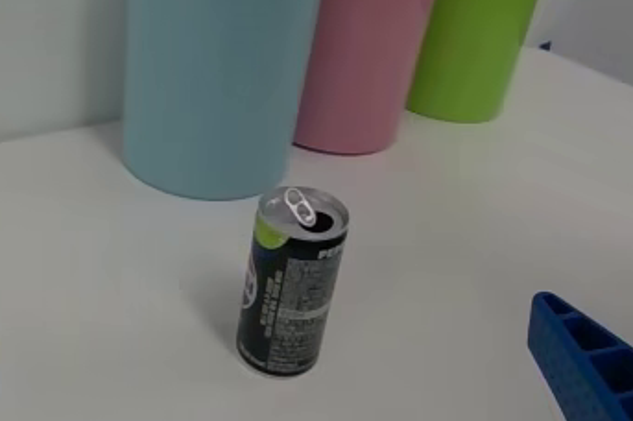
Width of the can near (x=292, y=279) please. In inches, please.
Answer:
2.0 inches.
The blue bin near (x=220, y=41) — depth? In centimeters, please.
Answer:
54.0 centimeters.
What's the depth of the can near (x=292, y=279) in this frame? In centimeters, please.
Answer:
40.0 centimeters.
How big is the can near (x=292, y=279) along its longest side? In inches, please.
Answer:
4.4 inches.
